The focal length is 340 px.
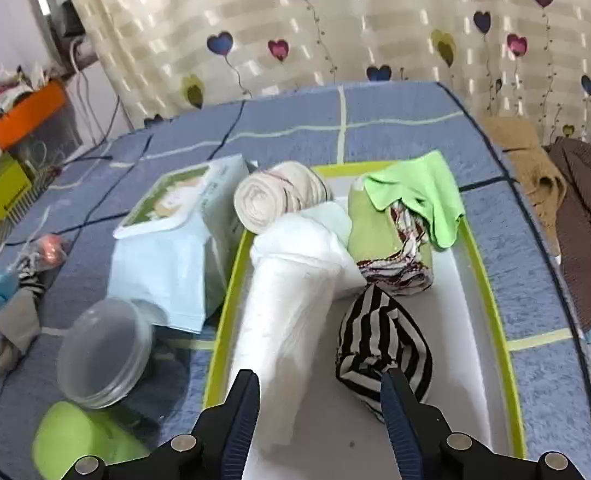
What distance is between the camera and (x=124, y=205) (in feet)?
1.297

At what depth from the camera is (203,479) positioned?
62mm

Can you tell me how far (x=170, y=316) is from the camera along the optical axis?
0.198 m

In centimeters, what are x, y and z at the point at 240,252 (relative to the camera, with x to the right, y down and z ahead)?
(-3.8, 0.8, 23.0)

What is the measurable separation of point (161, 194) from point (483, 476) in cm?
25.7

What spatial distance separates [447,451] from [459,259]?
0.174 metres

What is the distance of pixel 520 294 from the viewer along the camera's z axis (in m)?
0.186

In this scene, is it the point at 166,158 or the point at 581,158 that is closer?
the point at 166,158

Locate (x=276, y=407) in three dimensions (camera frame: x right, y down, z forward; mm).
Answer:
(-10, 80, 147)

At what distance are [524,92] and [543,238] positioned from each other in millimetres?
539

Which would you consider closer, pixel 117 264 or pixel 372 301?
pixel 372 301

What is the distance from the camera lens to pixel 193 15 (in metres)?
0.492

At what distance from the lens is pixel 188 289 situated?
0.648 feet

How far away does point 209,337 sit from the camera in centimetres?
22.0

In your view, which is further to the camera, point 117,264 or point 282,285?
point 117,264

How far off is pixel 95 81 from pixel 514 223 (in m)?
0.895

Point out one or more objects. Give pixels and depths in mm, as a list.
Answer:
- cream roll (275, 195): 227 mm
- green-rimmed white tray (489, 302): 162 mm
- green cloth (422, 188): 227 mm
- long white towel (286, 302): 165 mm
- black-and-white striped sock (385, 346): 162 mm

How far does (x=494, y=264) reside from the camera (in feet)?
0.691
